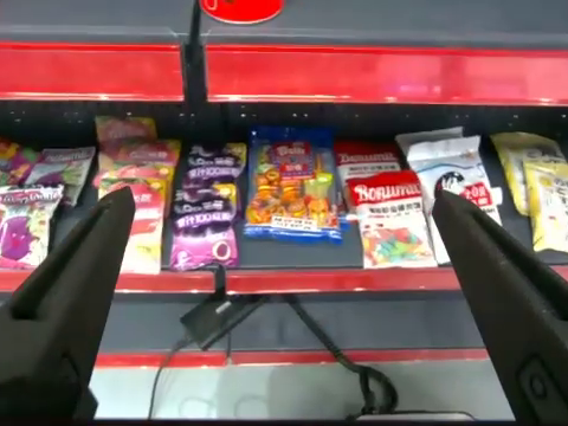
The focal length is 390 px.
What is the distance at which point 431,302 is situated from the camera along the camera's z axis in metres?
1.055

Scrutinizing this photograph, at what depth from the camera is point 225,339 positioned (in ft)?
3.118

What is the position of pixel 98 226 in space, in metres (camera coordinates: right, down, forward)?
(-0.050, 0.004, 0.101)

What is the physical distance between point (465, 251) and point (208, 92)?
0.749 ft

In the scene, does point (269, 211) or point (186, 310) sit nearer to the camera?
point (269, 211)

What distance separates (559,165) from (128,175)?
80.3cm

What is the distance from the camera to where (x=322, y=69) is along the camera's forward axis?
28.7cm

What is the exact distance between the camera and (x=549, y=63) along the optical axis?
0.302 meters

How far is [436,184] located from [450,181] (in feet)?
0.085

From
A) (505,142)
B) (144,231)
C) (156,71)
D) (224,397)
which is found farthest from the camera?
(224,397)

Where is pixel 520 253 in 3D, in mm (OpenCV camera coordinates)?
(59, 10, 100)

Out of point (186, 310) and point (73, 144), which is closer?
point (73, 144)

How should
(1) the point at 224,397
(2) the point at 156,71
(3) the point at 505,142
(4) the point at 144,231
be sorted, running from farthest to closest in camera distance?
(1) the point at 224,397 > (3) the point at 505,142 > (4) the point at 144,231 > (2) the point at 156,71

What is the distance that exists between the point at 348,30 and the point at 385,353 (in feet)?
2.947

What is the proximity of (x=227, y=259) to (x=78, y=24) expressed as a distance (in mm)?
405

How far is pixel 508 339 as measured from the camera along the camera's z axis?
0.303 feet

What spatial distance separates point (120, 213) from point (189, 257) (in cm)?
51.3

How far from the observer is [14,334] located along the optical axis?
0.069m

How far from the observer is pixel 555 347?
0.255 feet

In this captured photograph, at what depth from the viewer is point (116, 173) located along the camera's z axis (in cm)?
66.6

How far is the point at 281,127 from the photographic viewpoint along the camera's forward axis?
0.734 metres

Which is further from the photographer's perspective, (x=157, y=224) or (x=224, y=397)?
(x=224, y=397)

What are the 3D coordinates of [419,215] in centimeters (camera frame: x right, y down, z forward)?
(22.6, 0.6, 66.4)
